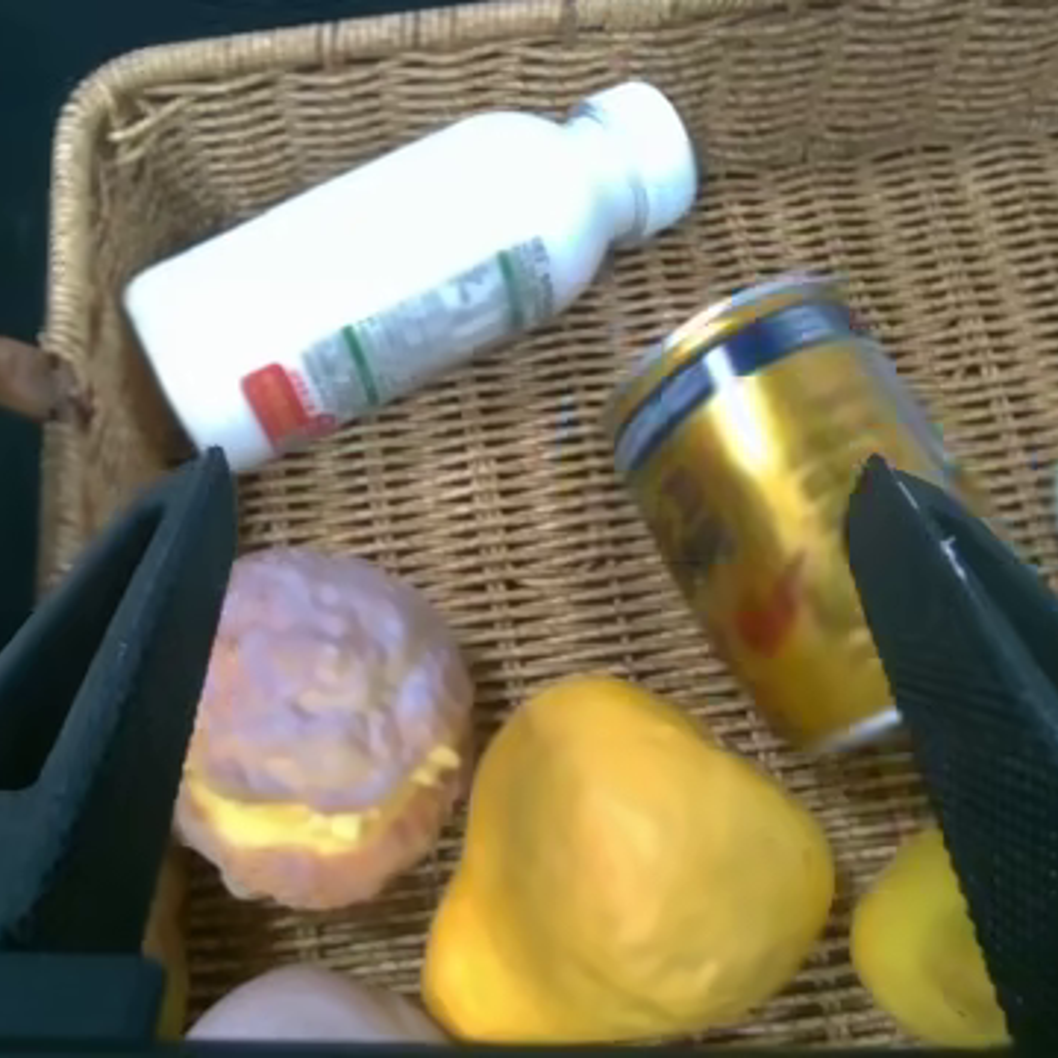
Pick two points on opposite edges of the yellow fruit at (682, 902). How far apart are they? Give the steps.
Actual span ~ 6.9 cm
Edge pixels: (466, 837), (814, 942)
Apparent span = sqrt((814 - 466)**2 + (942 - 837)**2) = 363 px
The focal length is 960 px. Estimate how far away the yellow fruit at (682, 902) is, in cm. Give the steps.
Distance from the camera = focal length * actual span / apparent span = 960 * 6.9 / 363 = 18.2 cm
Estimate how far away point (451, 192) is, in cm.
24.0
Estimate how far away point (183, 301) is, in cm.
23.4
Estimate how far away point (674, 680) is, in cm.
24.8
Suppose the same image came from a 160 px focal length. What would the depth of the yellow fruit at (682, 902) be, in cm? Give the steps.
Distance from the camera = focal length * actual span / apparent span = 160 * 6.9 / 363 = 3.0 cm
